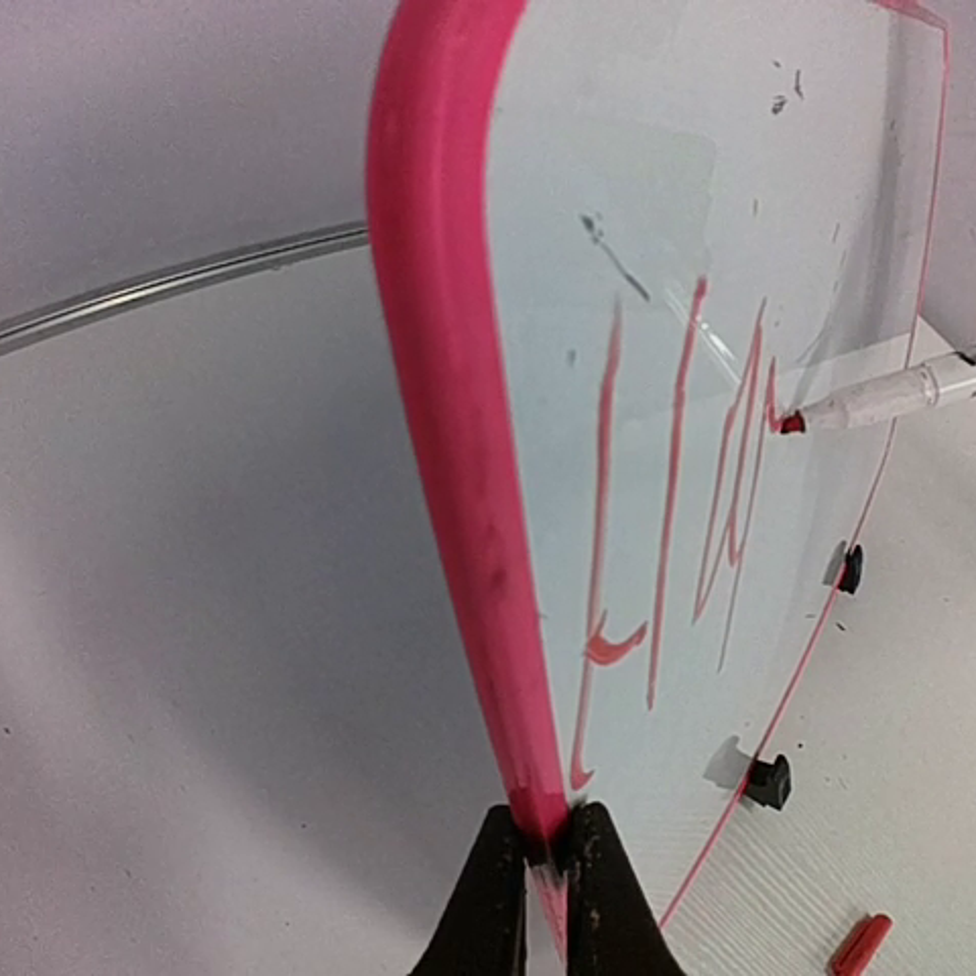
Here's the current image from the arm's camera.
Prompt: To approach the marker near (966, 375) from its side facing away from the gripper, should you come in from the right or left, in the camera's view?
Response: right

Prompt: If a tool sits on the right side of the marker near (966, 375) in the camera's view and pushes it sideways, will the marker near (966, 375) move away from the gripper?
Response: no

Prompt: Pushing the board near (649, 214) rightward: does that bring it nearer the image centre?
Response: no

